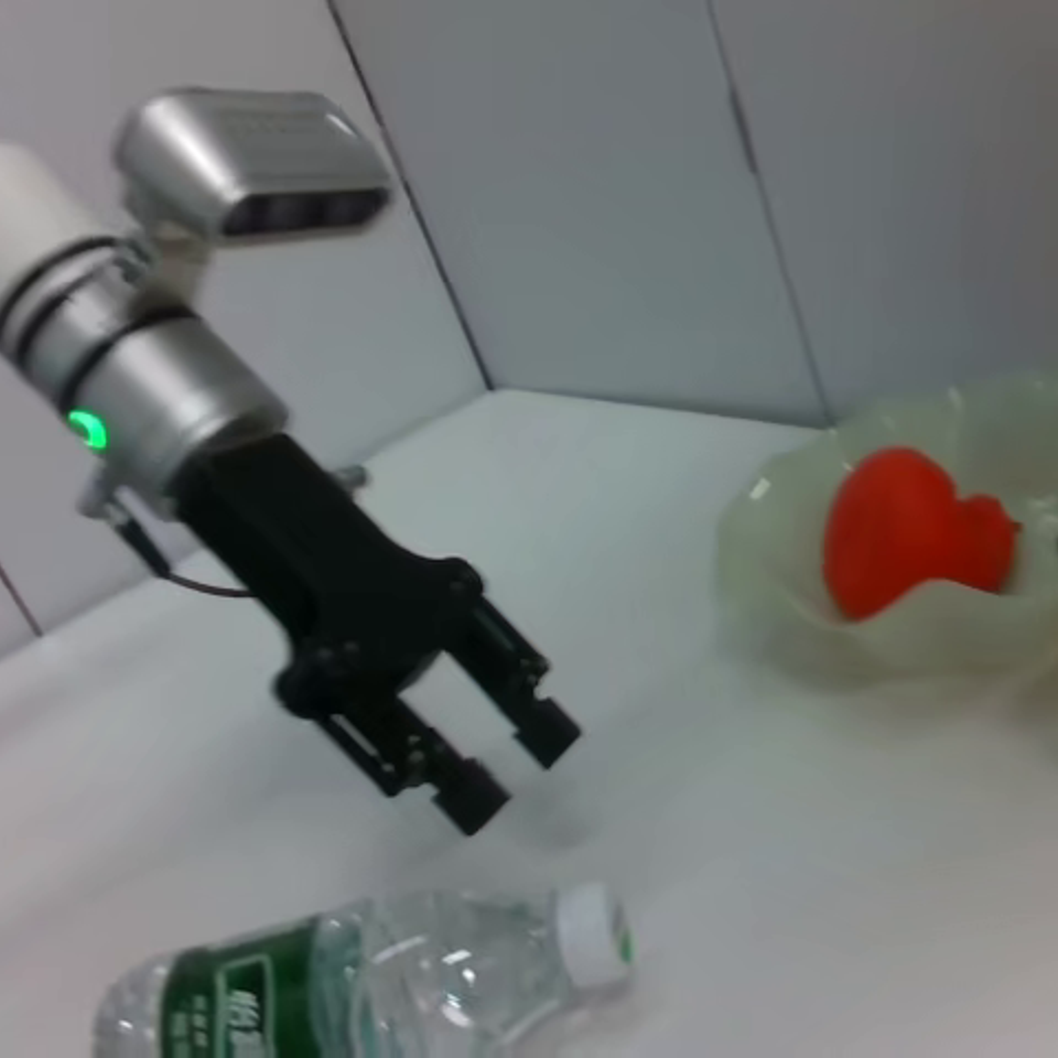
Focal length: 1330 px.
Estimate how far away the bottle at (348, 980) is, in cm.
45.6
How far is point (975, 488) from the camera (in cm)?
66.1
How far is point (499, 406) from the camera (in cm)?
108.0
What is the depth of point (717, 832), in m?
0.514
